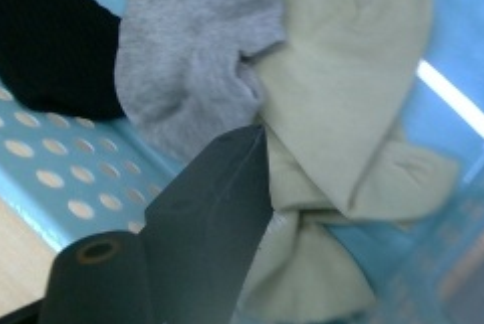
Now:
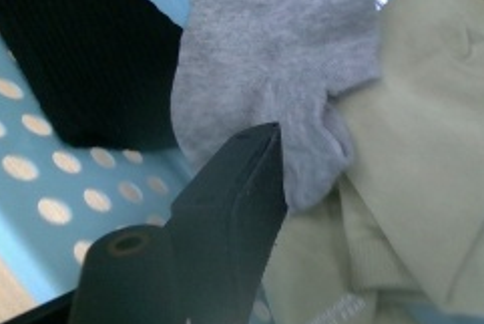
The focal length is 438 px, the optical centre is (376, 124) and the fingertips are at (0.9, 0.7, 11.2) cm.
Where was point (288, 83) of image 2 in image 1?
[209, 50]
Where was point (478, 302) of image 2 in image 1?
[377, 209]
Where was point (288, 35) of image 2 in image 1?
[206, 12]
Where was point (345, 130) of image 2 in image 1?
[257, 81]
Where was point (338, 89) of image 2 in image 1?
[251, 51]
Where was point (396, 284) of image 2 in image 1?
[311, 202]
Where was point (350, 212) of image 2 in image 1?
[272, 151]
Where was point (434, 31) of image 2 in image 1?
[328, 1]
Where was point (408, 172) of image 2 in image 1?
[314, 112]
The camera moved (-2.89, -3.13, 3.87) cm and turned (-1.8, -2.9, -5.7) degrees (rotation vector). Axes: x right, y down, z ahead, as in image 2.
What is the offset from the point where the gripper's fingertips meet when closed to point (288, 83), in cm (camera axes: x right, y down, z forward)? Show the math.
In image 1: (209, 50)
Lens distortion: small
Corrected for the turn = (209, 50) rotated by (1.8, 2.9, 5.7) degrees = (242, 22)
Shift in y = 22 − 83 = -61 px
Pixels from centre = 22 − 124 = -102 px
Depth = (focal length × move down − pixels from centre × move ahead) / shift = (438 × (-3.13) − (-102) × 3.87) / (-61) = (-1370.94 − (-394.74)) / (-61) = -976.2 / (-61) = 16.0 cm
Right of the camera = (x − centre x) × depth / focal length = (288 − 376) × 16.0 / 438 = -3.2 cm
Down from the camera = (y − centre y) × depth / focal length = (83 − 124) × 16.0 / 438 = -1.5 cm
From the fingertips = (right, down, depth) − fingertips = (-3.2, -1.5, 16.0) − (0.9, 0.7, 11.2) = (-4.1, -2.2, 4.8) cm
Is that point where the fingertips would close? no
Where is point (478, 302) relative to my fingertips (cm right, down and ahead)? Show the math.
In image 1: (377, 209)
Lens distortion: small
Corrected for the turn = (377, 209) rotated by (1.8, 2.9, 5.7) degrees = (391, 196)
Shift in y = 196 − 302 = -106 px
Pixels from centre = 196 − 124 = 72 px
Depth = (focal length × move down − pixels from centre × move ahead) / shift = (438 × (-3.13) − 72 × 3.87) / (-106) = (-1370.94 − 278.64) / (-106) = -1649.58 / (-106) = 15.6 cm
Right of the camera = (x − centre x) × depth / focal length = (478 − 376) × 15.6 / 438 = 3.6 cm
Down from the camera = (y − centre y) × depth / focal length = (302 − 124) × 15.6 / 438 = 6.3 cm
From the fingertips = (right, down, depth) − fingertips = (3.6, 6.3, 15.6) − (0.9, 0.7, 11.2) = (2.7, 5.6, 4.4) cm
Is that point where the fingertips would close? no
